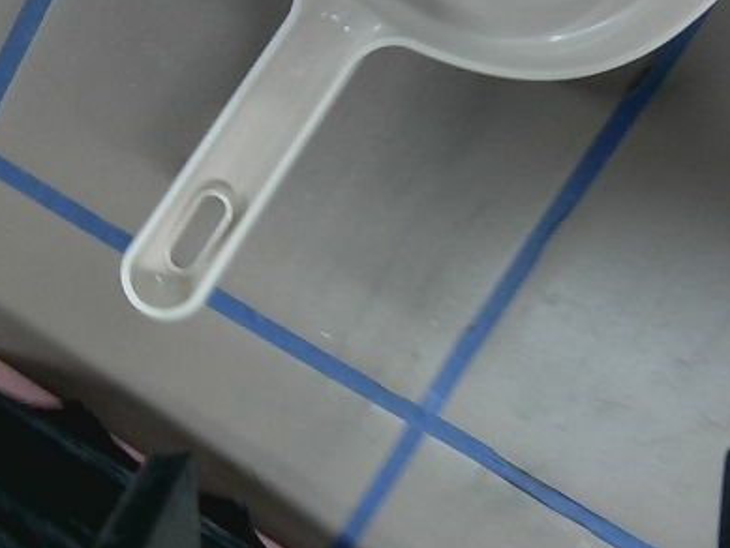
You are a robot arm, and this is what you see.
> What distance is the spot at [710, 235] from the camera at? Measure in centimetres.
37.7 centimetres
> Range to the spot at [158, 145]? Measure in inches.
15.1 inches
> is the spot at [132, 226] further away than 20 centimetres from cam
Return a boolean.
true
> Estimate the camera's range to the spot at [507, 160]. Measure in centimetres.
37.5 centimetres
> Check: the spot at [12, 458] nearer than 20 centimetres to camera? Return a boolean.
false
